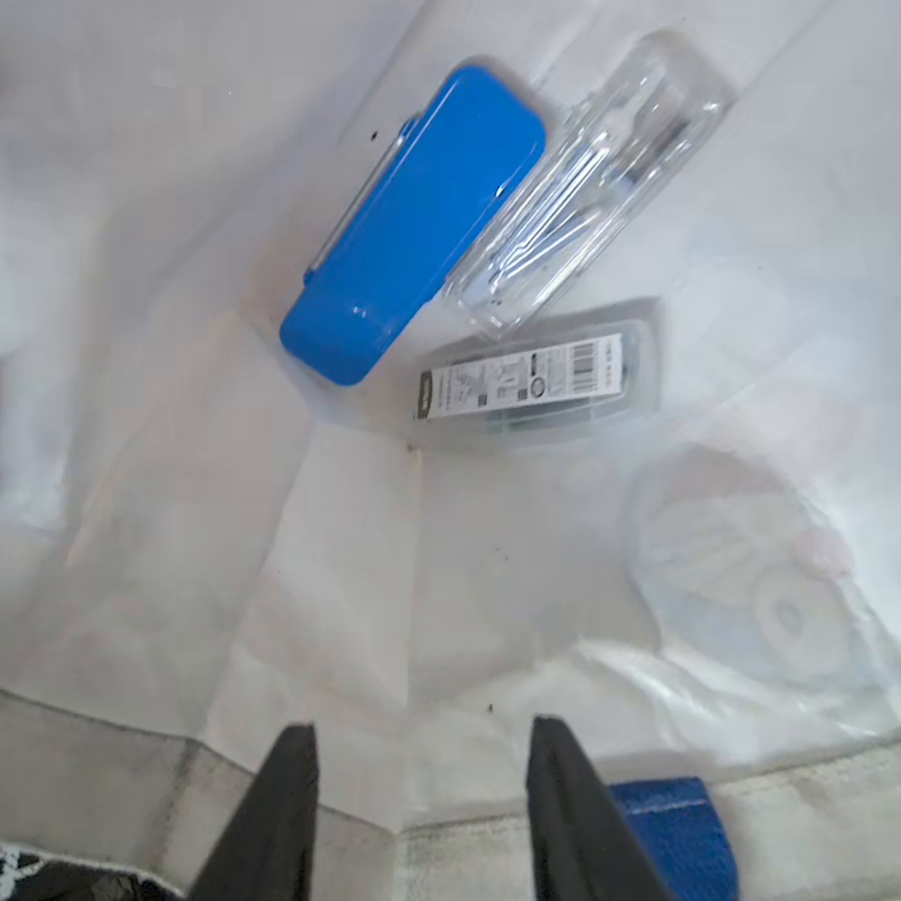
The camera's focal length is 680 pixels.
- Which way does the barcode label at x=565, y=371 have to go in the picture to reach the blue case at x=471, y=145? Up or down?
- up
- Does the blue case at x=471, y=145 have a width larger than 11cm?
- no
